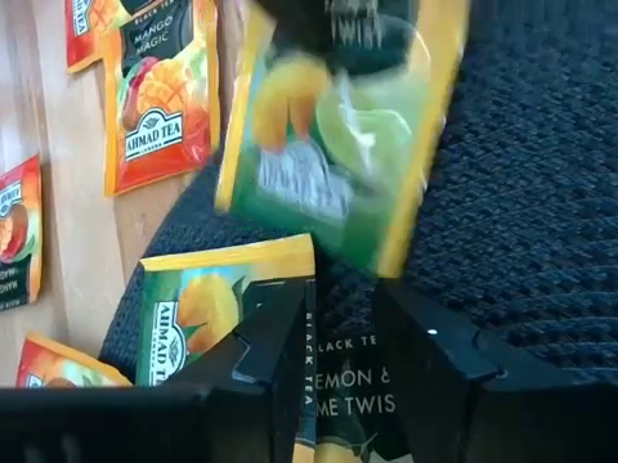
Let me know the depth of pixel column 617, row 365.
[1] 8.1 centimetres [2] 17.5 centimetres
[1] 8.1 centimetres
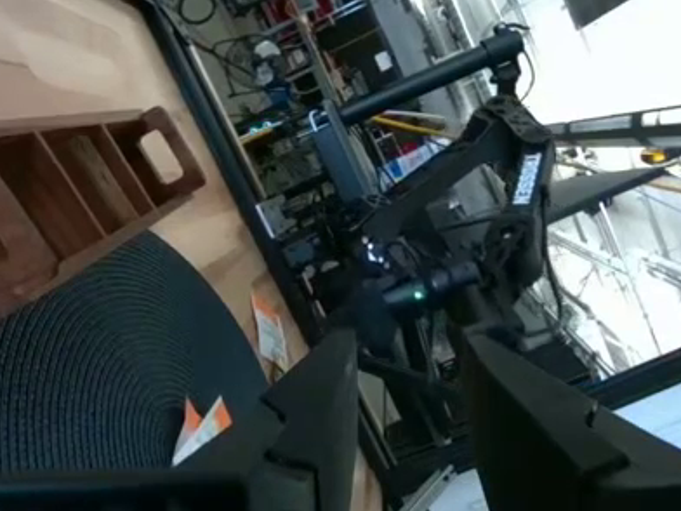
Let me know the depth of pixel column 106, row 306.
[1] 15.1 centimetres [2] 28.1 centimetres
[2] 28.1 centimetres
